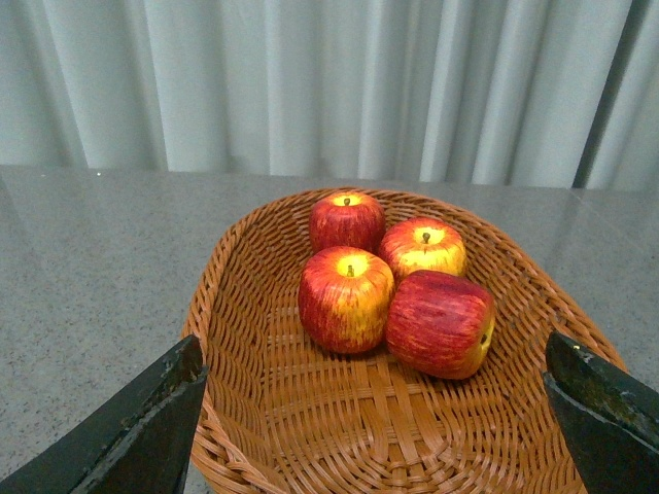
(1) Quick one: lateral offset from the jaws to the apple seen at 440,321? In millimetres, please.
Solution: right by 57 millimetres
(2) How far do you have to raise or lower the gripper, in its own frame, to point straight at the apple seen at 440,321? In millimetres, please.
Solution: down by 87 millimetres
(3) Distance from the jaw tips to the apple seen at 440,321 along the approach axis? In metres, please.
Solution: 0.112 metres
